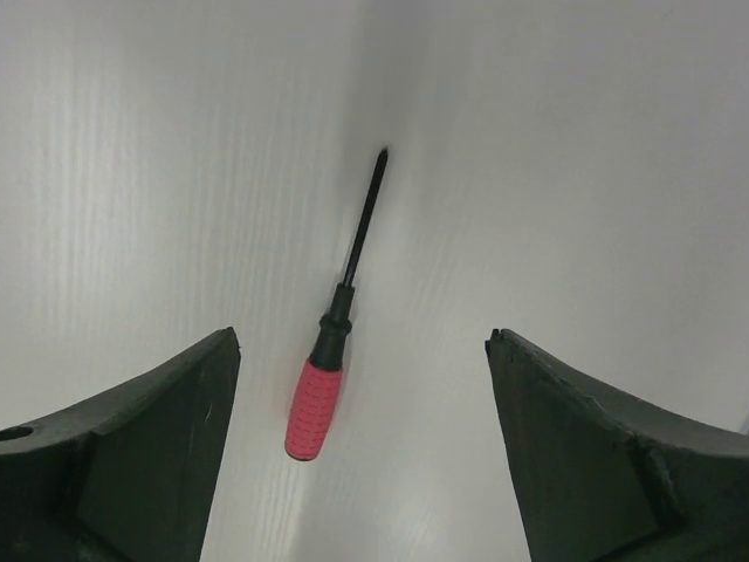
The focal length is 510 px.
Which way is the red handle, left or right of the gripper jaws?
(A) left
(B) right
A
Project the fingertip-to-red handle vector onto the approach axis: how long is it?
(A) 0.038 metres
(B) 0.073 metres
A
